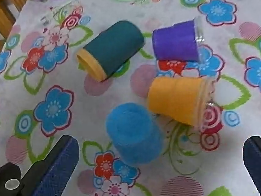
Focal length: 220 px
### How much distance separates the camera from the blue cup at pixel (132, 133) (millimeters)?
About 236 mm

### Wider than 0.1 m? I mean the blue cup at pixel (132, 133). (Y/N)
N

